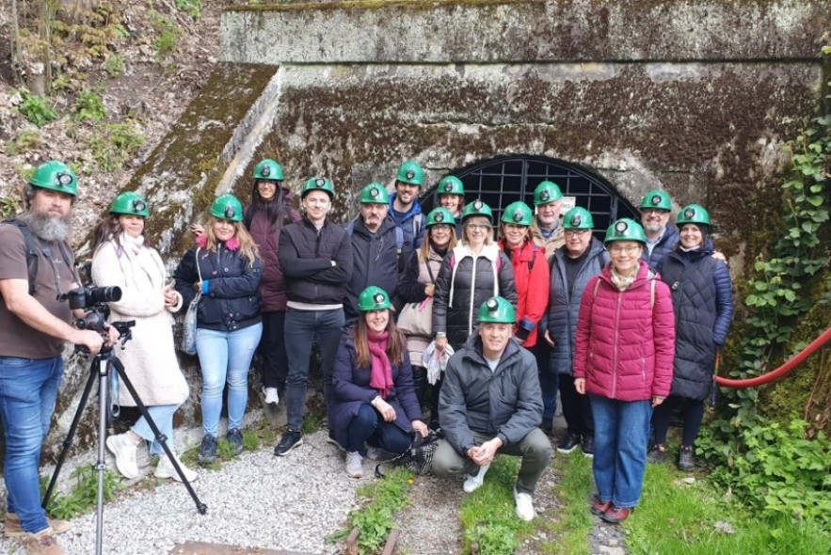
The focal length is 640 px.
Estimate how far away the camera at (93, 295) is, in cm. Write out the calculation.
Endpoints: (58, 299), (122, 294)
Real span ≈ 35.2 cm
Span in the image = √((122 − 58)² + (299 − 294)²) = 64 px
Distance from the camera = focal length × real span / span in the image = 640 × 35.2 / 64 = 352.0 cm
